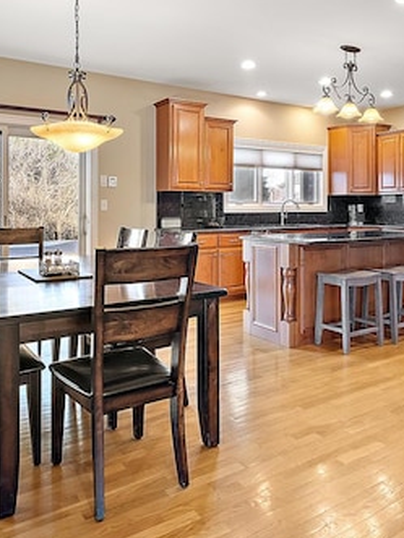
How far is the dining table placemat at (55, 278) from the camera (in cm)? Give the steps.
Opposite edges: (17, 272), (92, 278)
True size ≈ 40.4 cm
Apparent size = √((92 − 17)² + (278 − 272)²) = 75 px
Focal length ≈ 500 px
Distance from the camera = focal length × true size ÷ apparent size = 500 × 40.4 ÷ 75 = 269.3 cm
